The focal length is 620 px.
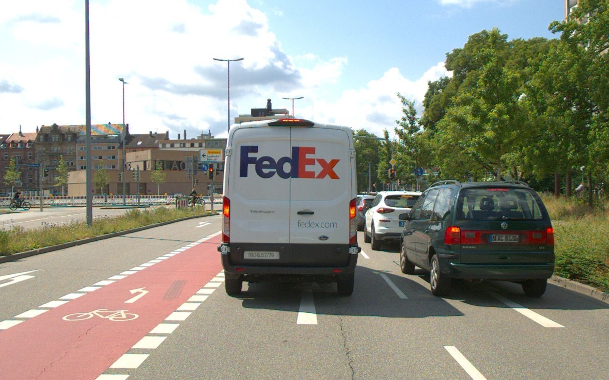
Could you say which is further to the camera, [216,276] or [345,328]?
[216,276]

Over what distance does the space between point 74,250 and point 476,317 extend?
39.5 ft

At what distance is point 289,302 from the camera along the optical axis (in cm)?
904

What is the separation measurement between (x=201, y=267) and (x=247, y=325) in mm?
5828

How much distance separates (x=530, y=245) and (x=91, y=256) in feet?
34.1

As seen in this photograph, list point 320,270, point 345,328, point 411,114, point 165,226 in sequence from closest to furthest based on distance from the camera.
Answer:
point 345,328 < point 320,270 < point 165,226 < point 411,114

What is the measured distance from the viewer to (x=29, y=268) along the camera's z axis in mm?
12707

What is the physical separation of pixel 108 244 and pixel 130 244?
65 centimetres

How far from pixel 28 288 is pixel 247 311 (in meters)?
4.03

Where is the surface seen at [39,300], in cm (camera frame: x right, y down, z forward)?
(-381, 151, 898)

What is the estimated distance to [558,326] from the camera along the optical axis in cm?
738

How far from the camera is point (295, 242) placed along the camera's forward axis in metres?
8.60

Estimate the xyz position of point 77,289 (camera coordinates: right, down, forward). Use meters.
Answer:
(-3.64, 1.52, 10.00)

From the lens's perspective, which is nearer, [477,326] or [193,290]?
[477,326]

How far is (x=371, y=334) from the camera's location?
700 centimetres

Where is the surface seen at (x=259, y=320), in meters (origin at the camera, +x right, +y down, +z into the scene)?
(-0.56, 1.54, 7.68)

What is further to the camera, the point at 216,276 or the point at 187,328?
the point at 216,276

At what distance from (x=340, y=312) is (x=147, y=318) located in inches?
97.9

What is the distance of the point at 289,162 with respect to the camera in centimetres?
877

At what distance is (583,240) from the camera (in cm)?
1095

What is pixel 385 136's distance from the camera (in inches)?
2124

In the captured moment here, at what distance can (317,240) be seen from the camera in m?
8.60

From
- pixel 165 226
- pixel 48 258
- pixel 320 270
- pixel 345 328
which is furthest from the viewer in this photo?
pixel 165 226
